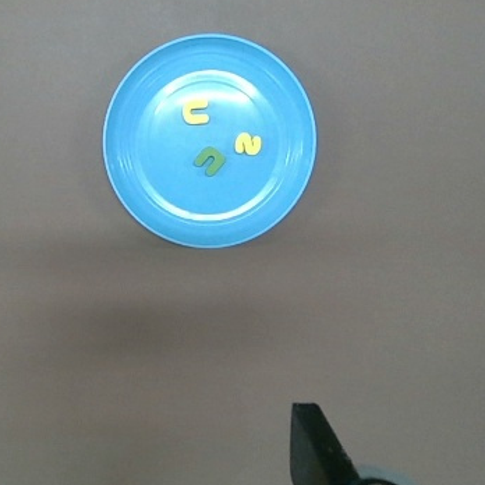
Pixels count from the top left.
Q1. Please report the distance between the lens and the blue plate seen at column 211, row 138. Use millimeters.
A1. 518 mm.

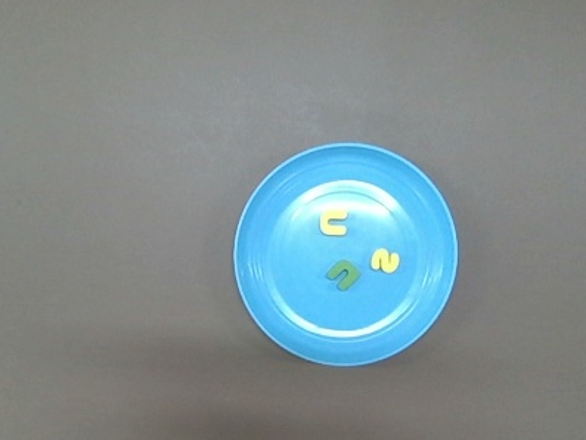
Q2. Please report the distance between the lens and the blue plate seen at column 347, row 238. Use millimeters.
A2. 523 mm.

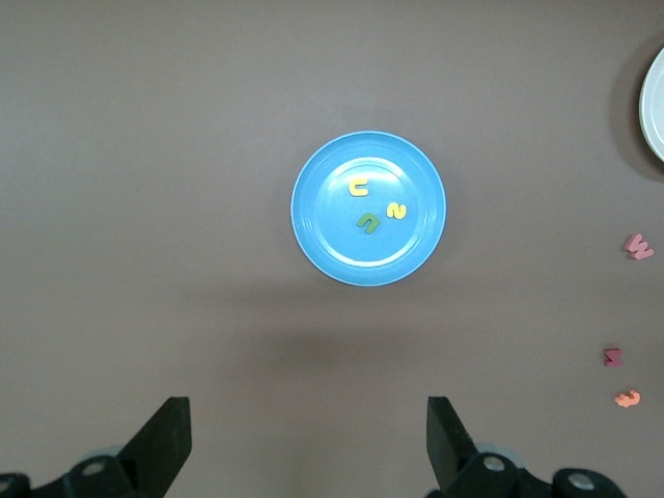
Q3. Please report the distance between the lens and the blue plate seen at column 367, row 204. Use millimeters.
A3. 530 mm.

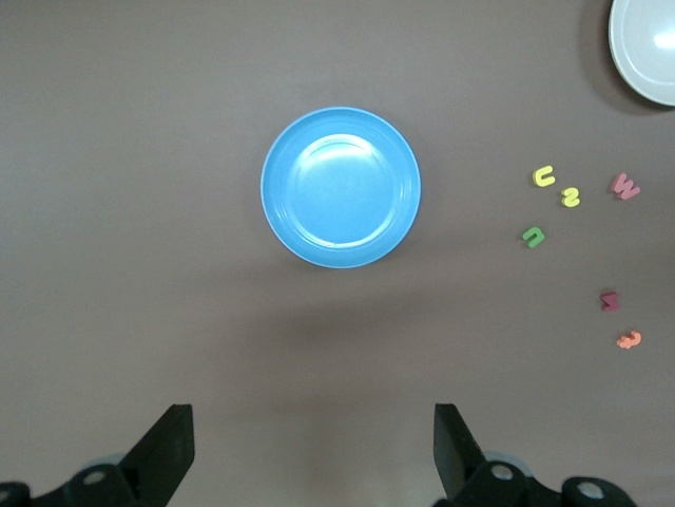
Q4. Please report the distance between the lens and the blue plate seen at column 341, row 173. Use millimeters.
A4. 519 mm.

